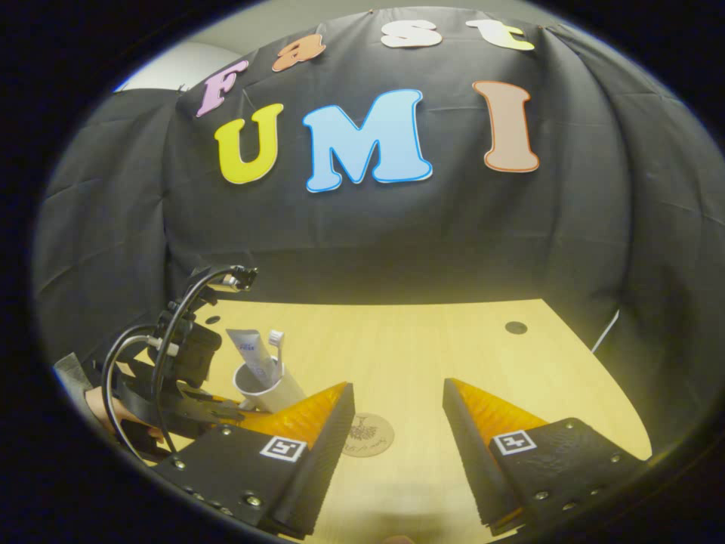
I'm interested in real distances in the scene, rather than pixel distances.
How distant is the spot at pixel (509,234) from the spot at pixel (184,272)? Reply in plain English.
Roughly 46.0 inches.
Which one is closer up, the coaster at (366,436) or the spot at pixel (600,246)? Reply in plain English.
The coaster at (366,436), by the look of it.
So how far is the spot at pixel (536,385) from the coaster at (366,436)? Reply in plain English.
Around 10.7 inches, point to point.
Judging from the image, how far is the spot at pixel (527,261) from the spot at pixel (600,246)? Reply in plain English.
Close to 9.2 inches.
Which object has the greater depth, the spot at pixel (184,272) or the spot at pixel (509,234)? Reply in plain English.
The spot at pixel (184,272) is further away.
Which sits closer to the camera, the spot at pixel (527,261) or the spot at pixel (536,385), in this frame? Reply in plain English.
The spot at pixel (536,385) is closer to the camera.
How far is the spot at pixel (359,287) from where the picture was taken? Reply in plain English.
27.9 inches from the camera.
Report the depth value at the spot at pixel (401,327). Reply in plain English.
Approximately 20.8 inches.
